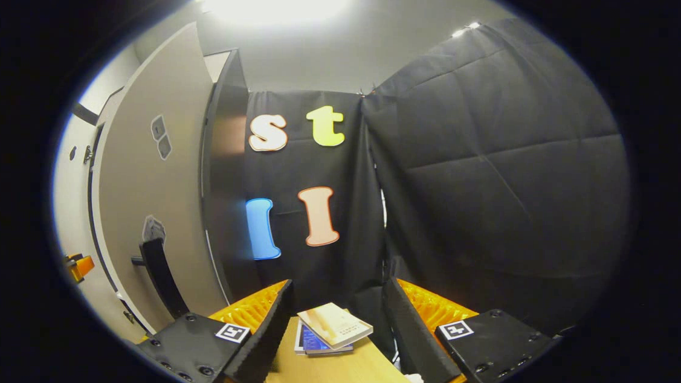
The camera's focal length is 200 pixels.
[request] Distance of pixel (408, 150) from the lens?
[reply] about 73.4 centimetres
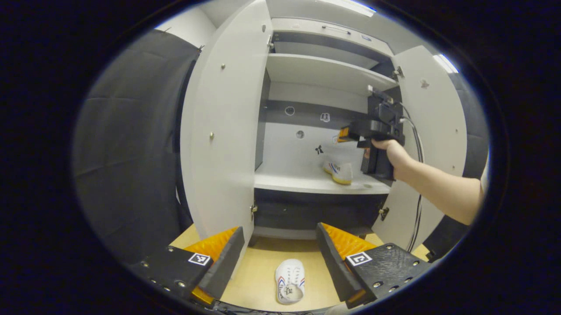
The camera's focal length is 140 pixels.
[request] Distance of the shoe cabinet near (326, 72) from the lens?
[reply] about 39.9 centimetres
